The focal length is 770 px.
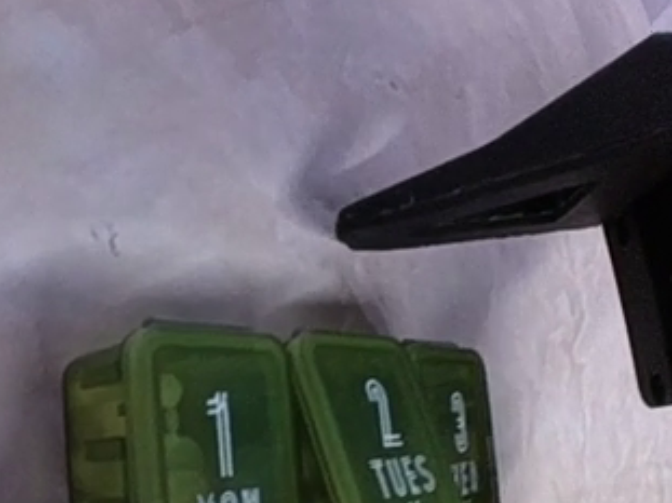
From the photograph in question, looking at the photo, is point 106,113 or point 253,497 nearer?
point 253,497

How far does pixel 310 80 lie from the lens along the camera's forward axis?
0.591 feet

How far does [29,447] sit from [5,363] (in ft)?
0.043

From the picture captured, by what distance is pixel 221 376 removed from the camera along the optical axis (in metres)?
0.102

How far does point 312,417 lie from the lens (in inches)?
4.35

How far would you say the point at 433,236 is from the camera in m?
0.154

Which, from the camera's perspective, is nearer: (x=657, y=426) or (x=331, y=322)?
(x=331, y=322)

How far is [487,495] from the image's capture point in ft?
0.449

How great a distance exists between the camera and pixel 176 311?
13.1cm

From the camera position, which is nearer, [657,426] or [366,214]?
[366,214]

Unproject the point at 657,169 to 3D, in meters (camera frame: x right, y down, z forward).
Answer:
(0.068, -0.017, 0.150)

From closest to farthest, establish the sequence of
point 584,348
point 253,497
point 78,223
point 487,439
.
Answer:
1. point 253,497
2. point 78,223
3. point 487,439
4. point 584,348

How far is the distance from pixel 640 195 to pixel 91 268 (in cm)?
11.8

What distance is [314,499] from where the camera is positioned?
0.352 feet

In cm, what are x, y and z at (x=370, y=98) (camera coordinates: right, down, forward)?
(1.0, -4.0, 19.8)

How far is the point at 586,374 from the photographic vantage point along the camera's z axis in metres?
0.262

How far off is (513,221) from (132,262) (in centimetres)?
7.5

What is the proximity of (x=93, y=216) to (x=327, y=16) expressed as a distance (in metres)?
0.099

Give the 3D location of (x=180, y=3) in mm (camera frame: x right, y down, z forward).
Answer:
(-31, -53, 153)

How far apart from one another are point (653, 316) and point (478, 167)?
63 mm

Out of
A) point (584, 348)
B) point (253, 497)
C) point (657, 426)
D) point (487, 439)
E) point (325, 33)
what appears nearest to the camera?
point (253, 497)

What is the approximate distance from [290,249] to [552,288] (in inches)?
5.06

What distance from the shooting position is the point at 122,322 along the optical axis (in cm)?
12.2
